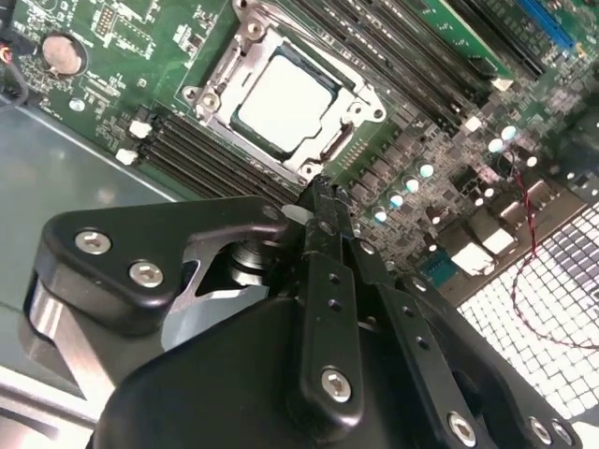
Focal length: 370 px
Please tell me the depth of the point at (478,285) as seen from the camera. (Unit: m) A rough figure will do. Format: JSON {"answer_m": 0.24}
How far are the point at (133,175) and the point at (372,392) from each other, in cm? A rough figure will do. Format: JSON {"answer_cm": 21}
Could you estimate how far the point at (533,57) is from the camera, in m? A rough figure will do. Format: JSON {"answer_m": 0.19}
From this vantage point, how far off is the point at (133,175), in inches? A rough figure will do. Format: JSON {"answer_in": 9}
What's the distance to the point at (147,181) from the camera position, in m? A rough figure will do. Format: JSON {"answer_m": 0.24}
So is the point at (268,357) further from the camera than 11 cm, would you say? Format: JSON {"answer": false}
